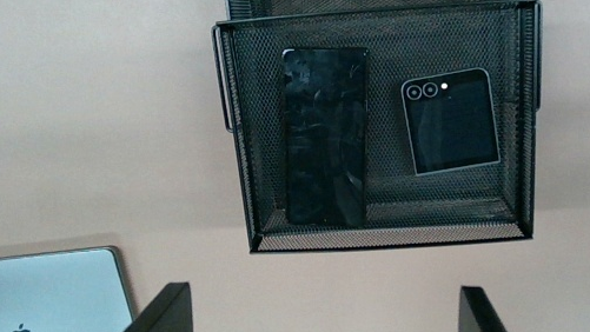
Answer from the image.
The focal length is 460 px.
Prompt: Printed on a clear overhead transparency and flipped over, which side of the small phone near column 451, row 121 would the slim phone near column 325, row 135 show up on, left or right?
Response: right

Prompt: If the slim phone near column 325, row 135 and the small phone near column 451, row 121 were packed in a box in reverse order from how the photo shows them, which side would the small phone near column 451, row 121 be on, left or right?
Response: left

